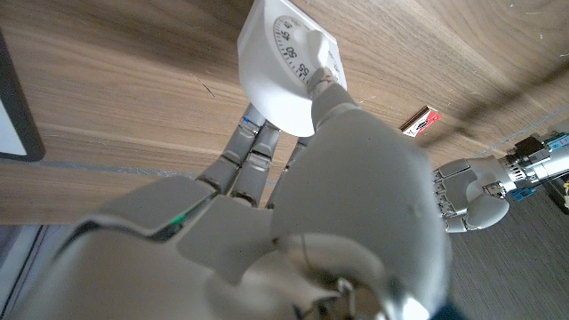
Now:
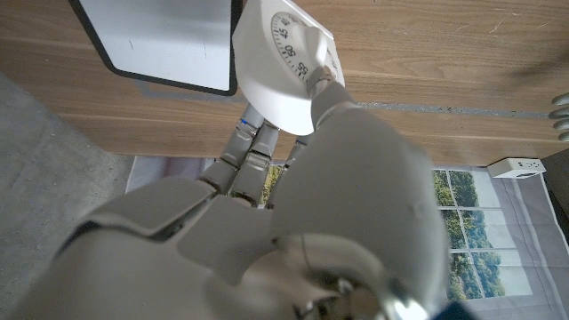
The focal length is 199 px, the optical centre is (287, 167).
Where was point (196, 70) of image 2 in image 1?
out of view
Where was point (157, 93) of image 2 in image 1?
out of view
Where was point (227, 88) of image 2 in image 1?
[22, 153]
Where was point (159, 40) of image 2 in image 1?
out of view
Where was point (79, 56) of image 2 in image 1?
out of view
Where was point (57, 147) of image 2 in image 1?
out of view
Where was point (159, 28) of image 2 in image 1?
out of view
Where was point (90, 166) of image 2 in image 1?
out of view
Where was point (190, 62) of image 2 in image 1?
out of view
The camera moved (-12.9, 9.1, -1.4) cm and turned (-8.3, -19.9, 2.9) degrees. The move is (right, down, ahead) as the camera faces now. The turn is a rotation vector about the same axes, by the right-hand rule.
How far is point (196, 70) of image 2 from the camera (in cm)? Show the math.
Match in image 1: out of view, so can't triangulate
Estimated depth ≈ 34.5 cm
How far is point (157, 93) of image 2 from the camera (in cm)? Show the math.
Match in image 1: out of view, so can't triangulate
Estimated depth ≈ 39.7 cm
